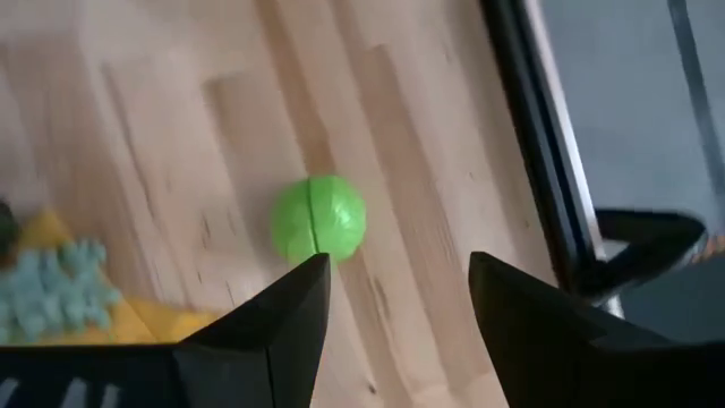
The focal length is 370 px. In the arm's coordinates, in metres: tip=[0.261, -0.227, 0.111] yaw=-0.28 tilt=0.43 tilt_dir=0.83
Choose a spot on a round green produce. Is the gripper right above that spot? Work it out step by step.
Round green produce: pixel (318, 211)
Where the gripper would land: (354, 242)
Error right in the picture ≈ -0.020 m
Error up in the picture ≈ 0.017 m
Picture right, in the arm's axes = (cos(yaw), sin(yaw)) = (cos(-0.28), sin(-0.28)) = (0.961, -0.276)
Picture up, in the arm's axes = (-sin(yaw), cos(yaw)) = (0.276, 0.961)
Move = error right × picture right + error up × picture up = -0.020 × (0.961, -0.276) + 0.017 × (0.276, 0.961) = (-0.015, 0.022) m
Target = tip + move = (0.261, -0.227) + (-0.015, 0.022) = (0.246, -0.205) m
Length of the move = √((-0.015)² + 0.022²) = 0.027 m
Lined up (within 0.02 m)? 0.027 ≥ 0.02, so no
